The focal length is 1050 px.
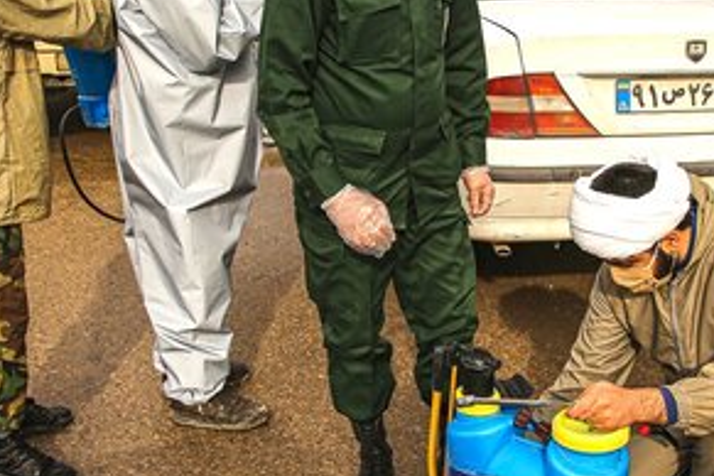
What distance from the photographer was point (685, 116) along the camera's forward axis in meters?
3.67

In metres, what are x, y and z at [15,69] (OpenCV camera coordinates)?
(-0.94, -0.46, 2.97)

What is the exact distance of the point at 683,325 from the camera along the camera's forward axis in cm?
251

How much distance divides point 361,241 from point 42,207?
1088 millimetres

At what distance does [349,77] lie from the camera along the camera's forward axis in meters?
2.58

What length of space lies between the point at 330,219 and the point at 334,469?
960 mm

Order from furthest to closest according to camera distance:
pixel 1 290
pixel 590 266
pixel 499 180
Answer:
pixel 590 266, pixel 499 180, pixel 1 290

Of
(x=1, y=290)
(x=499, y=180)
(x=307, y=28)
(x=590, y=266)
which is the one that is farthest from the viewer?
(x=590, y=266)

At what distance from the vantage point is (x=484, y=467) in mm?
2160

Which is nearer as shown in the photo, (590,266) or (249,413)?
(249,413)

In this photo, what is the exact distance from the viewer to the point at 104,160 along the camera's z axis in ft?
24.5

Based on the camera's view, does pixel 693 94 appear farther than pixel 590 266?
No

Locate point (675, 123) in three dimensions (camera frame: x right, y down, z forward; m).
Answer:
(1.13, -0.41, 3.66)

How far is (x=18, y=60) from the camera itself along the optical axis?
2973 mm

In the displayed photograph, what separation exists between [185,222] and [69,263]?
217cm

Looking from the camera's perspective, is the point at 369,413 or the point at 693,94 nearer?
the point at 369,413

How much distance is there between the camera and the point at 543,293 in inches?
174

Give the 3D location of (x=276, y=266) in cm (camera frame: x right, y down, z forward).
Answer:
(-38, 13, 502)

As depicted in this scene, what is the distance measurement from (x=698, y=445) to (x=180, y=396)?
1.66m

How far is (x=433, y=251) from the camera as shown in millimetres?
2775

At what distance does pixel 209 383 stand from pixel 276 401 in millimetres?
320

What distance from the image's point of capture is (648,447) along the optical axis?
8.33ft

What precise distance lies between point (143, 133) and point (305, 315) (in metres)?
1.43
